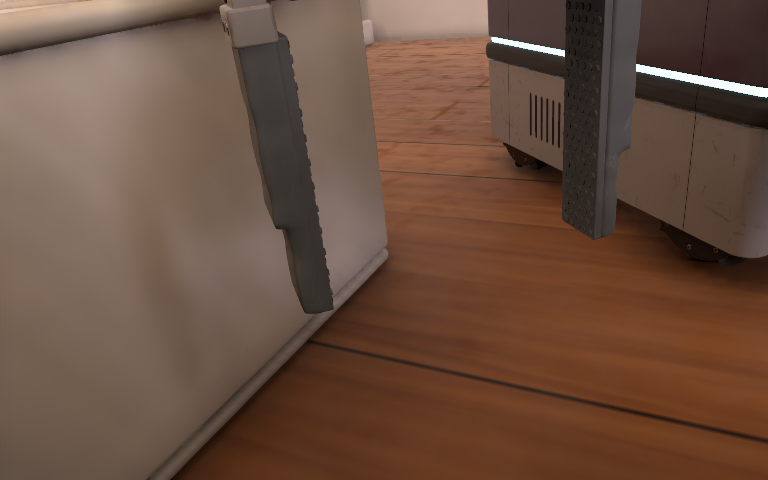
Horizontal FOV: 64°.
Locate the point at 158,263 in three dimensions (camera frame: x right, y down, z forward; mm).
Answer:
(-127, 13, 345)

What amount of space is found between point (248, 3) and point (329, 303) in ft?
0.34

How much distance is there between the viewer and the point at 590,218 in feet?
0.82

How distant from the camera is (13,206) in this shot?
0.879 feet

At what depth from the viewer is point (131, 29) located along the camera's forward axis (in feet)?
1.02

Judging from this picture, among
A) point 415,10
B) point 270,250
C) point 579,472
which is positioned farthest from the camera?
point 415,10

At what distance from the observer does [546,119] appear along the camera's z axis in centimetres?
69.2

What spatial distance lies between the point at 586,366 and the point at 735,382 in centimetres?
9.3

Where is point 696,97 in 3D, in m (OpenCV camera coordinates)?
(0.242, -0.111, 0.474)

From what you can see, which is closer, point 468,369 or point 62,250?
point 62,250

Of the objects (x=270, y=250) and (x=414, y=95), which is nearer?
(x=270, y=250)

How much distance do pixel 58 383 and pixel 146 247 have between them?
8.1 cm

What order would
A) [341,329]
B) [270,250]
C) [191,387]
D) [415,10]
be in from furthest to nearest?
1. [415,10]
2. [341,329]
3. [270,250]
4. [191,387]

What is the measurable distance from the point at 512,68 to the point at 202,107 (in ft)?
1.57

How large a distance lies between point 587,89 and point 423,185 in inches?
22.09

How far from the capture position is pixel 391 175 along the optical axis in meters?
0.84

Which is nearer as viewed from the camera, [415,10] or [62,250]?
[62,250]

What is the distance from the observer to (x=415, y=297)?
0.54m

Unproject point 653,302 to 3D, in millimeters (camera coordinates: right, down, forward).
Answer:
(218, 51, 495)

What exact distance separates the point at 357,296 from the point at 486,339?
0.13 m

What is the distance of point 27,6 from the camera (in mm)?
687

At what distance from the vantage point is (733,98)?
443mm

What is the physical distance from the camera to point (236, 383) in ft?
1.37
